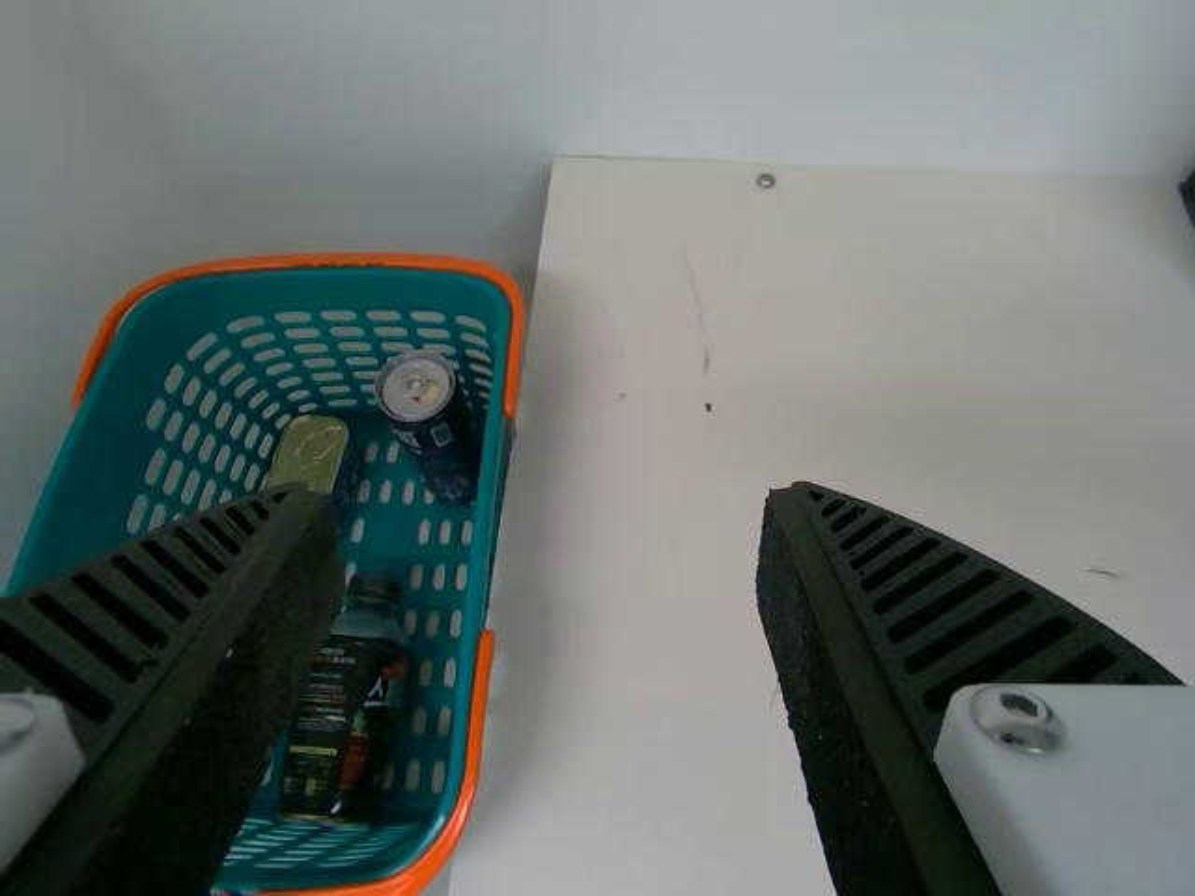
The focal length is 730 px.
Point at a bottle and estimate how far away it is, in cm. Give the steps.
Position in the image: (346, 717)
Edge pixels: (325, 822), (373, 578)
Size in pixels = √((373 − 325)² + (822 − 578)²) = 249 px
True size ≈ 16.1 cm
Depth = focal length × true size / size in pixels = 730 × 16.1 / 249 = 47.2 cm
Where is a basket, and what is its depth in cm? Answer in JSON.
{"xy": [221, 350], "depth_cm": 54.4}
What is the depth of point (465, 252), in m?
0.705
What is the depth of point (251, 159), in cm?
62.4
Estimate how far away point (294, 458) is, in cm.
58.9
